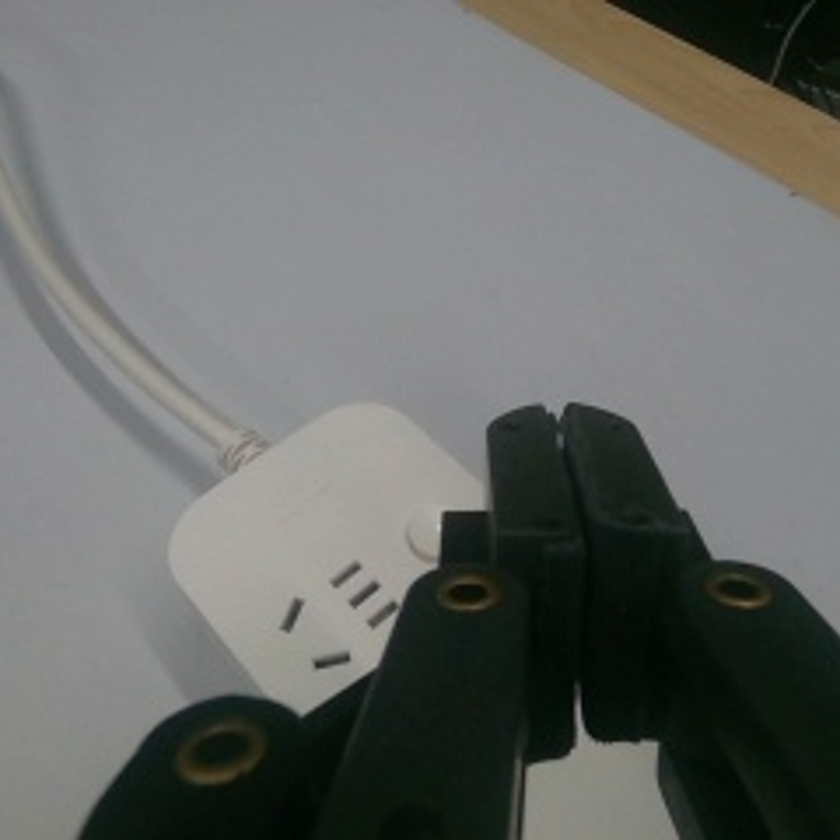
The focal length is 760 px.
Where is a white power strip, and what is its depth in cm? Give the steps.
Pixel: (306, 544)
Edges: (222, 635), (442, 456)
Apparent size = sqrt((442 - 222)**2 + (635 - 456)**2) = 284 px
Actual size ~ 6.4 cm
Distance from the camera = focal length * actual size / apparent size = 760 * 6.4 / 284 = 17.1 cm
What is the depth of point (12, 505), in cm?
21.1
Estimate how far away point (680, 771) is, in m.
0.070
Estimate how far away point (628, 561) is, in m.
0.075
